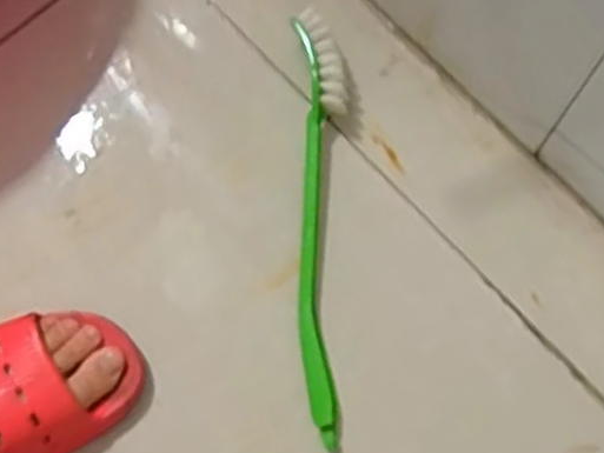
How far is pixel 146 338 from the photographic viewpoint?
2.112 feet

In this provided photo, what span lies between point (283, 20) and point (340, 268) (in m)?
0.210

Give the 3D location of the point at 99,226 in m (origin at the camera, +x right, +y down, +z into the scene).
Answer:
(-0.159, 0.000, 0.673)

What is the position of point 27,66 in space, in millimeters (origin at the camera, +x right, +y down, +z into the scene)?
(-229, -134, 717)

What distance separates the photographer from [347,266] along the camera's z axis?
2.168ft

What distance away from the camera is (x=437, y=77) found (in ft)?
2.259

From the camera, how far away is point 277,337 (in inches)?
24.85

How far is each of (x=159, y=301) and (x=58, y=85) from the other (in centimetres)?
20.9

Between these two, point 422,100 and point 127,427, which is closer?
point 127,427

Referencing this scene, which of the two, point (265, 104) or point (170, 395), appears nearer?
point (170, 395)

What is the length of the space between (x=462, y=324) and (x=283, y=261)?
0.142 metres

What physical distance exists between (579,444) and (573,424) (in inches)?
0.56

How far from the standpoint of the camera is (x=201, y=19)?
2.323 feet

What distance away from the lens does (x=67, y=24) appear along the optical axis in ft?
2.368

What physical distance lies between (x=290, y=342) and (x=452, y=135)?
0.685 feet

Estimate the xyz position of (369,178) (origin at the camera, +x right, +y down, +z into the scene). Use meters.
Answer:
(0.053, -0.038, 0.678)

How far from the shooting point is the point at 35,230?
2.207ft

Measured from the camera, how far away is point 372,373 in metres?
0.628

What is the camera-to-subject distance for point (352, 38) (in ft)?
2.283

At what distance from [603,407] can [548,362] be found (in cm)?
5.0
